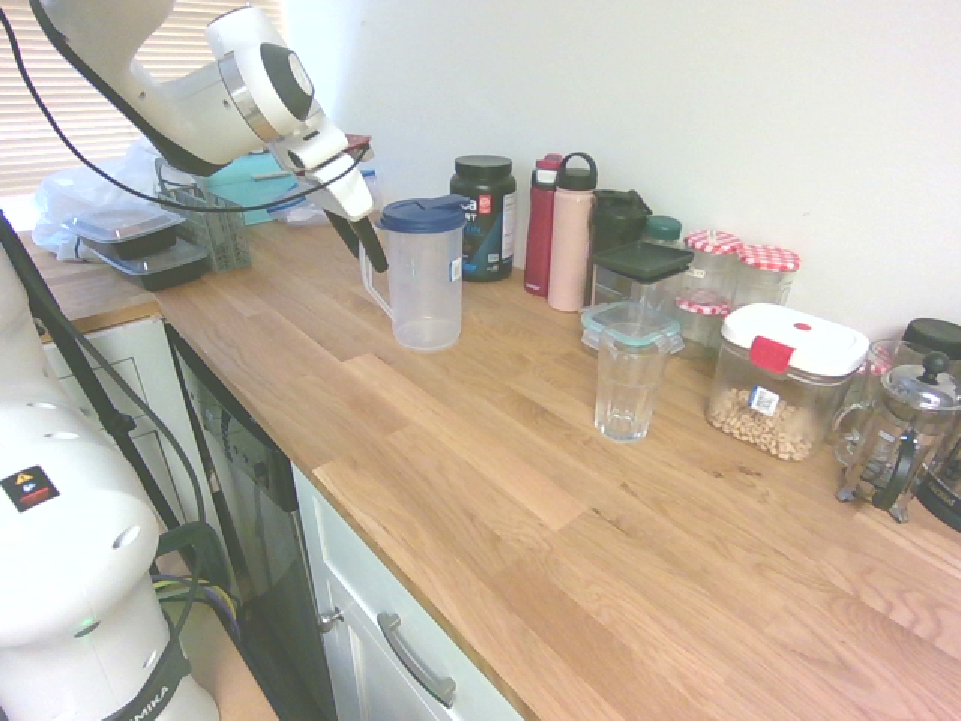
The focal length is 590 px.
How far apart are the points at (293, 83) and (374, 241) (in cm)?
23.3
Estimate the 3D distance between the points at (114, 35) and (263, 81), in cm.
16.8
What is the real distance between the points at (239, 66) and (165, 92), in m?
0.081
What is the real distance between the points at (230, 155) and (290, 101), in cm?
9.5
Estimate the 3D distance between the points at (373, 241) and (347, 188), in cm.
9.9
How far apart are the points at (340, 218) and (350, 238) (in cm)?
3.3
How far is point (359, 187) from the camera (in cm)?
73.0
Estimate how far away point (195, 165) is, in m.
0.647
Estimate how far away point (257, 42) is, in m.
0.617
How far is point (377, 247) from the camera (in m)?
0.818
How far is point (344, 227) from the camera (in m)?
0.880
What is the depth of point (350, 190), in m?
0.726
